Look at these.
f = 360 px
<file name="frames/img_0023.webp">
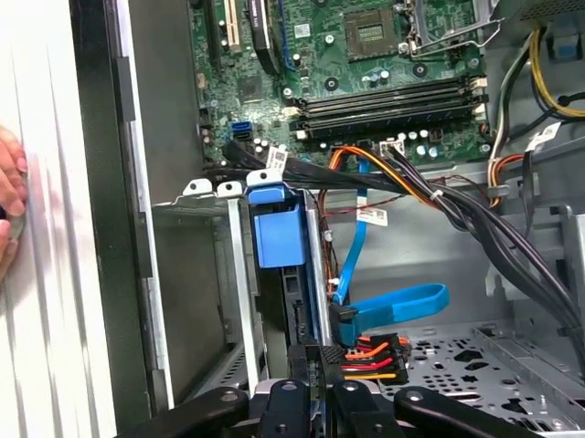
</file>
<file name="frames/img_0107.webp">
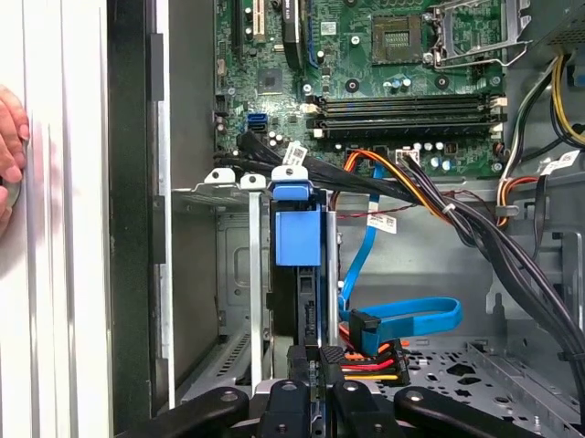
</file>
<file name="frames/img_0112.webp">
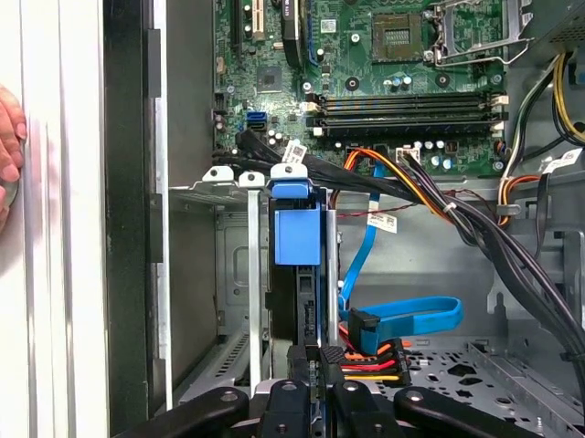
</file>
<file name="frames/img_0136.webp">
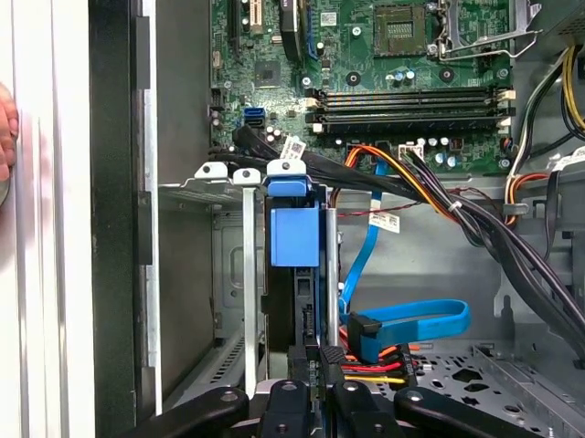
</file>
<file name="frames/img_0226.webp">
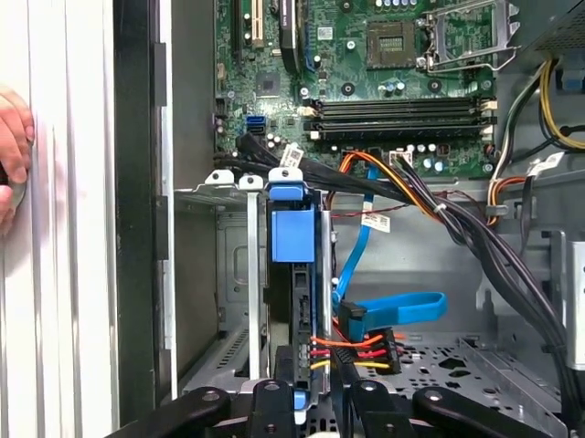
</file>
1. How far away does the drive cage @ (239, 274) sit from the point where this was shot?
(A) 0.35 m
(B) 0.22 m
(A)
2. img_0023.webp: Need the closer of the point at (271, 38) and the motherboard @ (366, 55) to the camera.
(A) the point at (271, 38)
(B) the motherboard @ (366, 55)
(A)
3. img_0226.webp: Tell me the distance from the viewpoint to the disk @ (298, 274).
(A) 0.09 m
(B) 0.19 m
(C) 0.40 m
(B)
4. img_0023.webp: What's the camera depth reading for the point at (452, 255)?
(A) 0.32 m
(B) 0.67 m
(A)
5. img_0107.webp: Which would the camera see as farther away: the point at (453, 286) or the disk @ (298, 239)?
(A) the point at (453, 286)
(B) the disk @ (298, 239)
(A)
